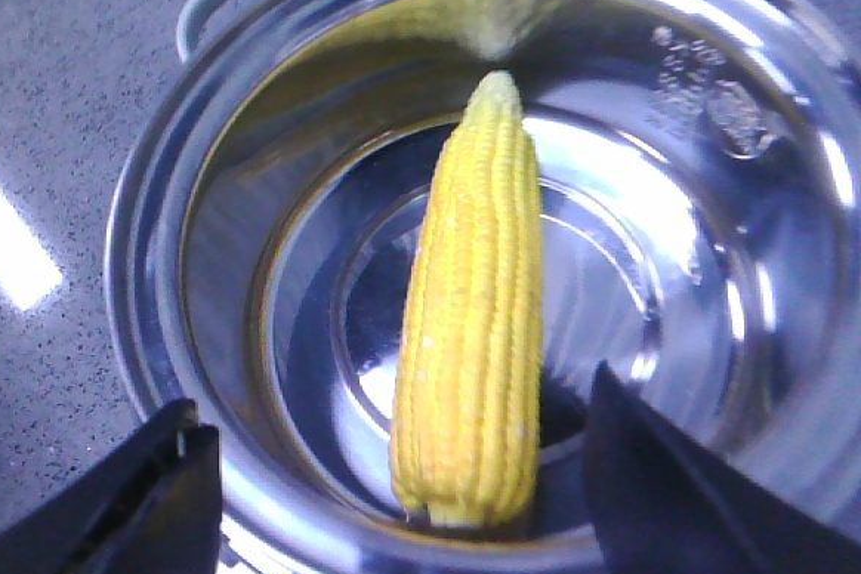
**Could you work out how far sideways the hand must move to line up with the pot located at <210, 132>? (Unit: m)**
0.065m left

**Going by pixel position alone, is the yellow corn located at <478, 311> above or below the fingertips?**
above

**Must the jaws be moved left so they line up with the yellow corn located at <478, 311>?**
nope

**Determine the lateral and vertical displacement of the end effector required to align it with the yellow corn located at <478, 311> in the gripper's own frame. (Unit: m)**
0.027m right, 0.031m down

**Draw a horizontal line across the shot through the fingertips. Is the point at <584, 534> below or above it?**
below

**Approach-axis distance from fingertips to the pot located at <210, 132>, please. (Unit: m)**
around 0.158m

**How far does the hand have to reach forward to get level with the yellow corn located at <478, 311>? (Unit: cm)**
around 11.5cm

